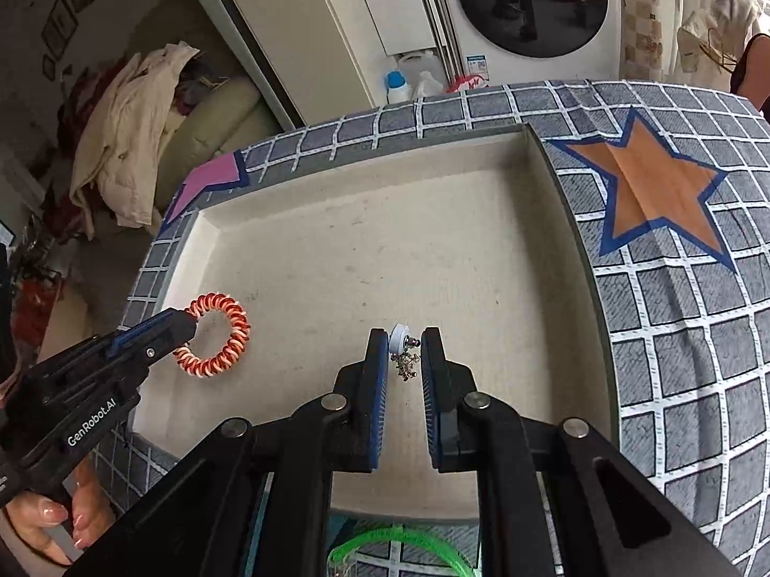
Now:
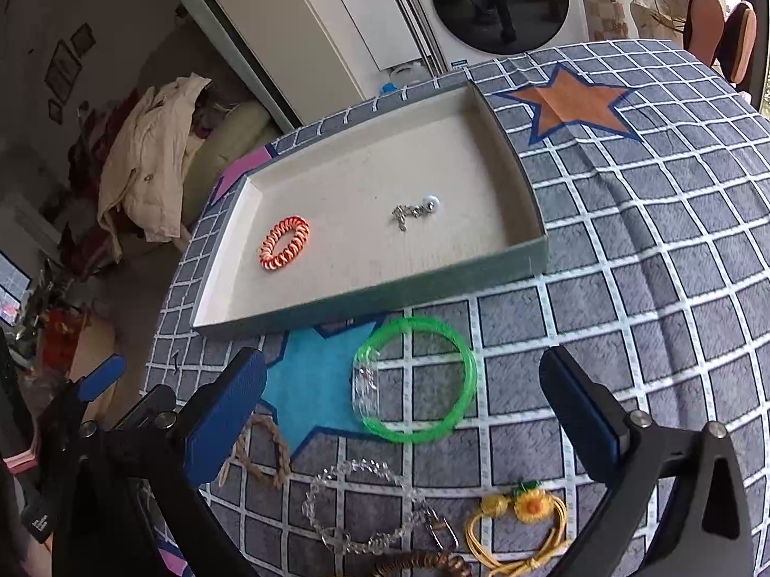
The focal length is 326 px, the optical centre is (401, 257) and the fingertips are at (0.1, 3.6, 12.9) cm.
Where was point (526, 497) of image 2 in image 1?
out of view
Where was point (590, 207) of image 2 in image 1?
[667, 389]
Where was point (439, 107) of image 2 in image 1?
[475, 153]
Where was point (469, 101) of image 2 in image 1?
[519, 151]
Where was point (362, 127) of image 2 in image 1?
[359, 167]
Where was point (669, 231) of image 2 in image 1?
[740, 428]
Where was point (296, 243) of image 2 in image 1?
[235, 348]
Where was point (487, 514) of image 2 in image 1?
out of view
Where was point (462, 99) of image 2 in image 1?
[510, 148]
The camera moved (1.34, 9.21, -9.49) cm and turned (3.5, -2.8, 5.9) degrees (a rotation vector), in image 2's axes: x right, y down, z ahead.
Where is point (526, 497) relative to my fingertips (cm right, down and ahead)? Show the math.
Same point in image 1: out of view, so can't triangulate
Depth by eye ≈ 11.4 cm
Right of the camera ≈ 5.9 cm
Down from the camera ≈ 11.3 cm
From the fingertips = (right, down, depth) - fingertips = (5.9, 11.3, 11.4) - (0.1, 3.6, 12.9) = (5.8, 7.7, -1.5) cm
Is that point where the fingertips would close? no
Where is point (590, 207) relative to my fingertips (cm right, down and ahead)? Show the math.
Same point in image 1: (667, 389)
Lens distortion: too large to triangulate
Depth by eye ≈ 19.6 cm
Right of the camera ≈ 13.0 cm
Down from the camera ≈ -3.5 cm
From the fingertips = (right, down, depth) - fingertips = (13.0, -3.5, 19.6) - (0.1, 3.6, 12.9) = (12.9, -7.1, 6.7) cm
Is that point where the fingertips would close? no
